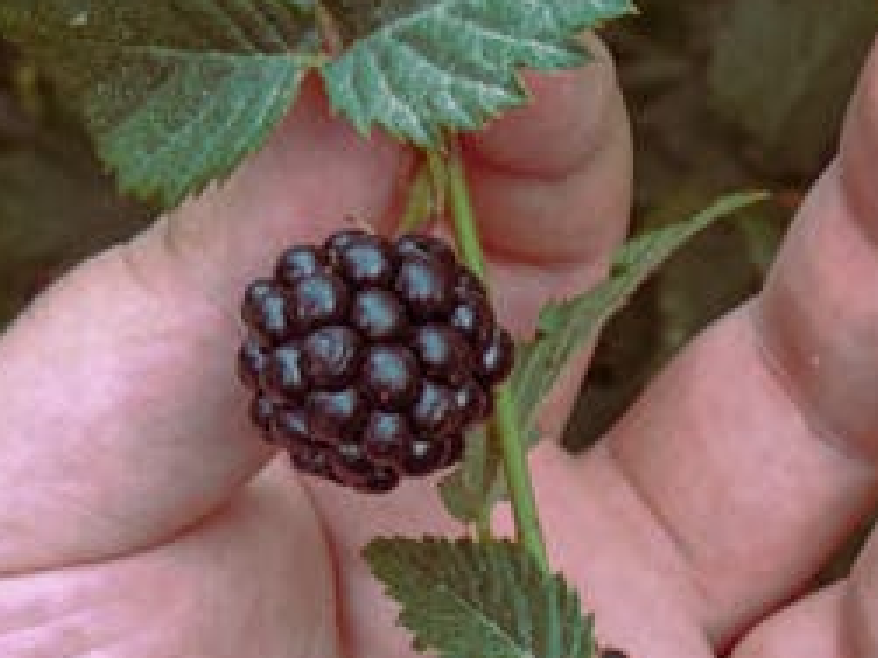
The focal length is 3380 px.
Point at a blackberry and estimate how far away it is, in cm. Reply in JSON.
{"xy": [372, 355], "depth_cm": 29.3}
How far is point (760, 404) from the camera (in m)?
0.38
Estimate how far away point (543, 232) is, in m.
0.35
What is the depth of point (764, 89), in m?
0.46
